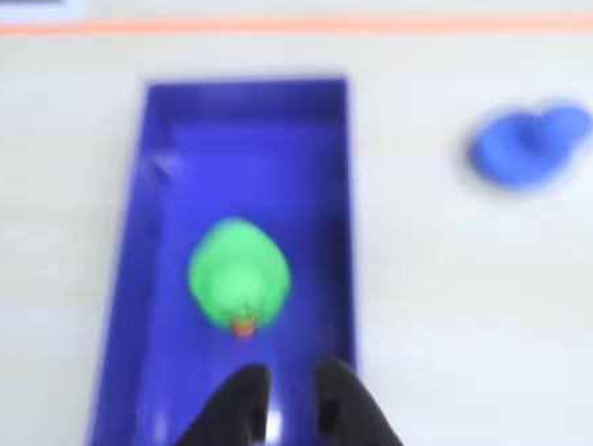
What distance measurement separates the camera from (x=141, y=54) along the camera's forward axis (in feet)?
1.049

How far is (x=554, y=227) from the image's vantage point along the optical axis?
26.7cm

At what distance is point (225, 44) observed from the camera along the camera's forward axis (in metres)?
0.321

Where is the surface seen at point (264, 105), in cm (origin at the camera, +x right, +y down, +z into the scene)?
(-1.8, -6.7, 26.5)

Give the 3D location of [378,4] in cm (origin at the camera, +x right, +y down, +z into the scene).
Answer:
(5.4, -14.9, 33.3)

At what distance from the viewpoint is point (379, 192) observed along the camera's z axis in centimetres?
27.7

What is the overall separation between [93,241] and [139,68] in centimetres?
12.9

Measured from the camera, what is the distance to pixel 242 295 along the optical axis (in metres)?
0.201

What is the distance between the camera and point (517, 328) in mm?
246

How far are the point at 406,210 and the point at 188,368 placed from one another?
0.148 metres

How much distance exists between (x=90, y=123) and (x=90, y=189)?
0.050 meters

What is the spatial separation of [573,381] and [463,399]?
5.0cm

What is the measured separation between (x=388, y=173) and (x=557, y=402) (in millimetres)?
138

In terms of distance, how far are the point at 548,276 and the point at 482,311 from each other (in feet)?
0.124

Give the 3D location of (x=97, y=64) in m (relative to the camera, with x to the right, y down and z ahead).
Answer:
(-0.142, -0.113, 0.317)

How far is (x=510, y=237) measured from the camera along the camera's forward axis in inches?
10.46

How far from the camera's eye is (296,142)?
281 mm

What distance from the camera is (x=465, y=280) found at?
25.6 centimetres
